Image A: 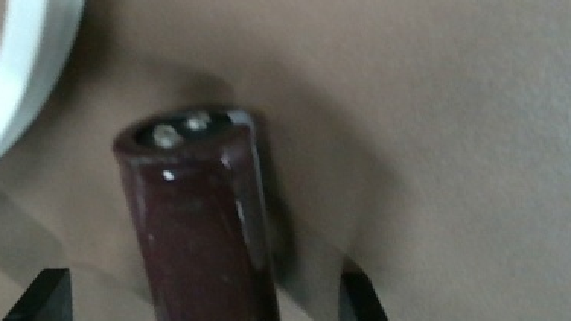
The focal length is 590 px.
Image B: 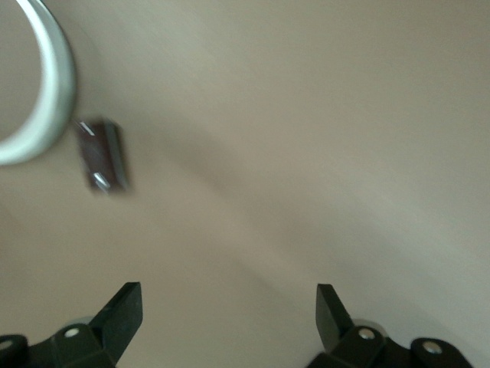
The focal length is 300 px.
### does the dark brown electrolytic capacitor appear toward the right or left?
Left

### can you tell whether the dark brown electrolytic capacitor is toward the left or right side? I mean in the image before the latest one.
Left

